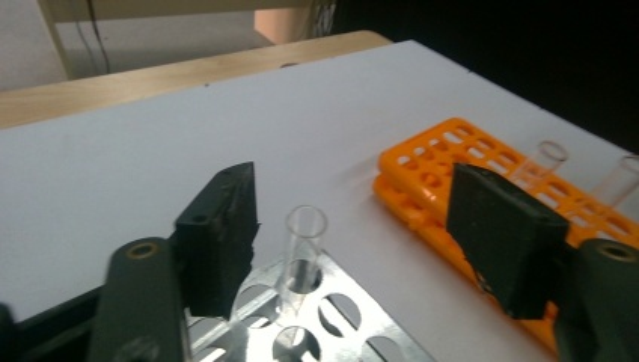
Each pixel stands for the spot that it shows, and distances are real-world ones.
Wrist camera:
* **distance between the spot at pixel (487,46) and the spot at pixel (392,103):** 875 millimeters
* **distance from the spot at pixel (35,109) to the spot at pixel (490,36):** 1186 millimeters
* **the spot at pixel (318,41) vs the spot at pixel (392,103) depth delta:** 156 millimeters
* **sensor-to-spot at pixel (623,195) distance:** 189 millimeters
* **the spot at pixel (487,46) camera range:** 1076 millimeters
